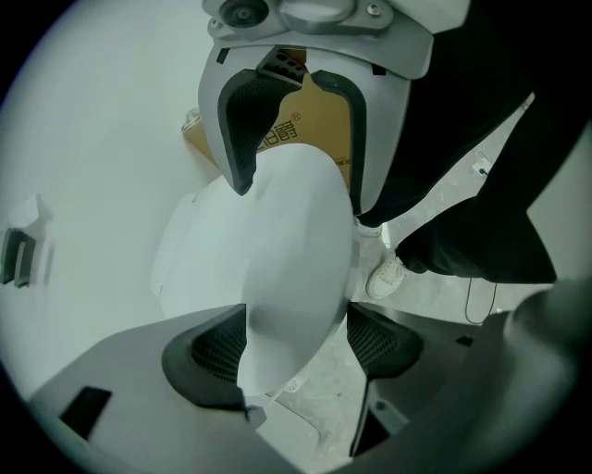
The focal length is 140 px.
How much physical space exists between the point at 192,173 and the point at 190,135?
205 mm

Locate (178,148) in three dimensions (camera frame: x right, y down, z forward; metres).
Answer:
(-0.574, -0.427, 0.488)

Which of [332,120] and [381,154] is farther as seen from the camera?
[332,120]

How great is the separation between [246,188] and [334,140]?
52.5 centimetres

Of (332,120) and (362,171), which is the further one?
(332,120)

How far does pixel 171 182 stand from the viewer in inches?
19.54

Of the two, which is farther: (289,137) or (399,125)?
(289,137)

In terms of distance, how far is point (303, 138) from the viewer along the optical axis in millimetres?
487

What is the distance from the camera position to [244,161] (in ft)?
0.309

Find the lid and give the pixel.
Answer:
(297,249)

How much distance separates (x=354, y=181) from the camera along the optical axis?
79mm

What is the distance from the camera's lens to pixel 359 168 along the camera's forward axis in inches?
2.85

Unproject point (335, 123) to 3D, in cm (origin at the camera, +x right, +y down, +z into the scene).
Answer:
(13.6, -40.1, 40.7)

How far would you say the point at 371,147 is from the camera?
0.062 metres

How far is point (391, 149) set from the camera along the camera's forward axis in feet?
0.191

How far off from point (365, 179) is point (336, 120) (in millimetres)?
502

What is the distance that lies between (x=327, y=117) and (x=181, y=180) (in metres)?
0.697

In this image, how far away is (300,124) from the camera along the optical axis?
438 mm
